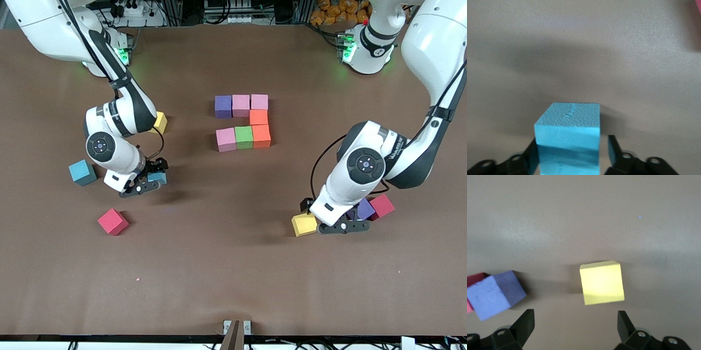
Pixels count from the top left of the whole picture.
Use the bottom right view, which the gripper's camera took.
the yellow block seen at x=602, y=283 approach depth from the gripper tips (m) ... 0.061
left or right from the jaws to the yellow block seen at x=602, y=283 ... right
